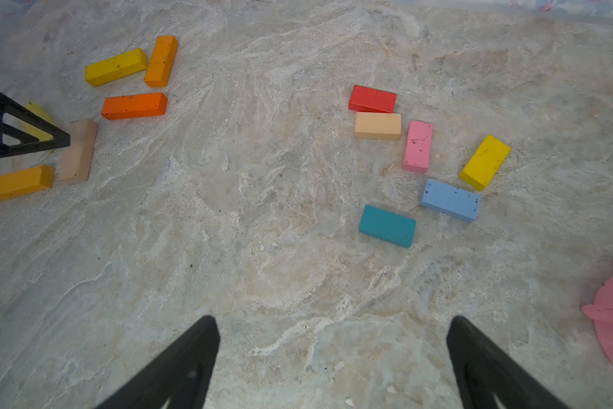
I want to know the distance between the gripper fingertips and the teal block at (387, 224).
About 195 millimeters

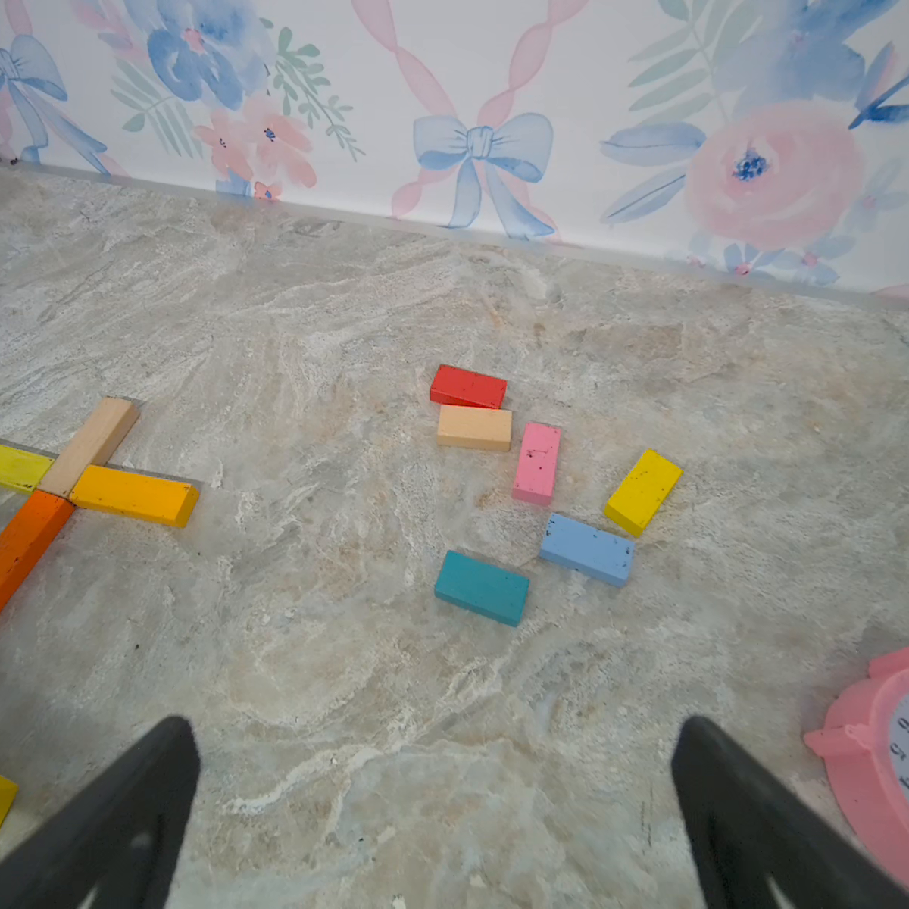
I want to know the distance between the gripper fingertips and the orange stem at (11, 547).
About 412 millimeters

